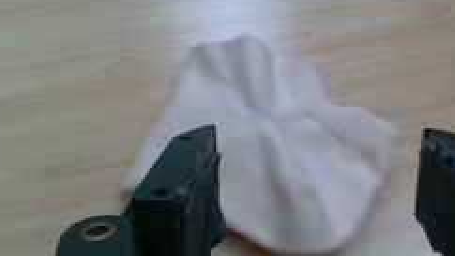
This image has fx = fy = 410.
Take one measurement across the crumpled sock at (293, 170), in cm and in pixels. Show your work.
Real size ≈ 9.1 cm
Endpoints: (170, 106), (368, 210)
Size in the image = √((368 - 170)² + (210 - 106)²) = 224 px
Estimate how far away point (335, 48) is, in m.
0.225
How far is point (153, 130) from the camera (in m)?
0.166
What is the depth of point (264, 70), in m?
0.173
